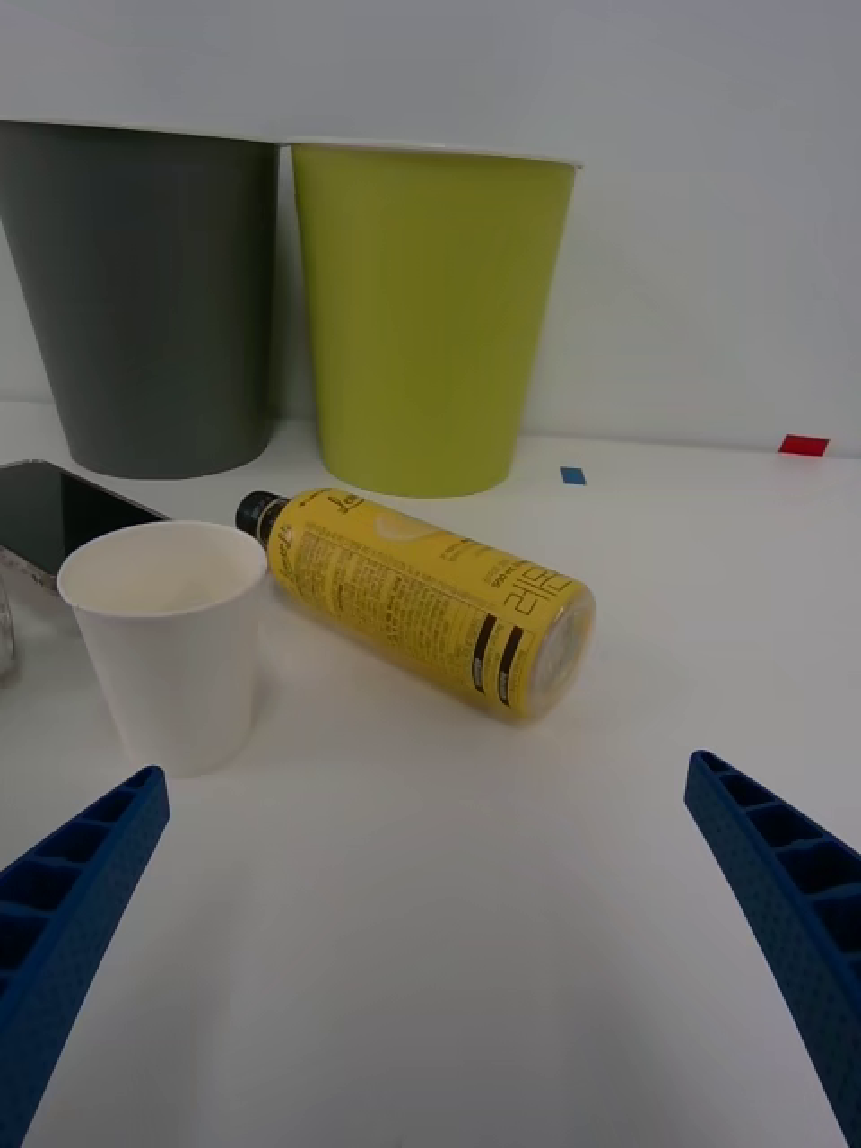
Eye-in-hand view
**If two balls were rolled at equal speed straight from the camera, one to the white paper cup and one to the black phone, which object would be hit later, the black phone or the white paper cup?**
the black phone

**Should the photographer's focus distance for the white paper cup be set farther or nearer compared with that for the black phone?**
nearer

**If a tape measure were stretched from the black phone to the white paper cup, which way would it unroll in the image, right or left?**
right

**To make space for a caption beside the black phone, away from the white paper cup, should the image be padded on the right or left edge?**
left

